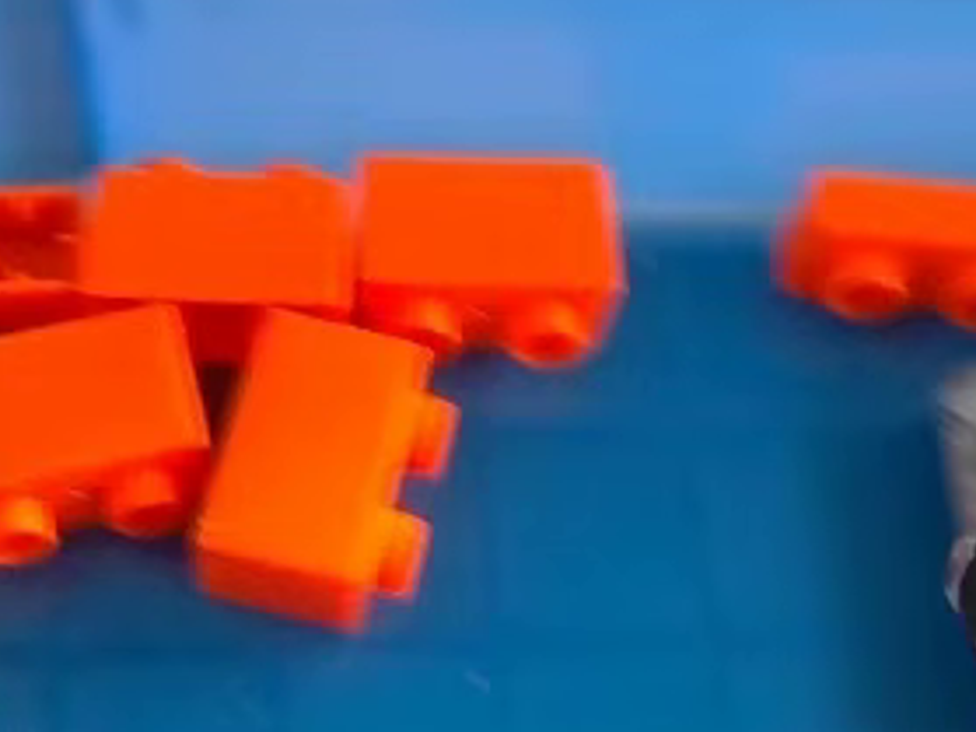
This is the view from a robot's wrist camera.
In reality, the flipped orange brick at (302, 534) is 0.8 in wide.
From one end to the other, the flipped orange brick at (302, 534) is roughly 1.3 in.
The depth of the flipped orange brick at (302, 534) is 5.7 in.
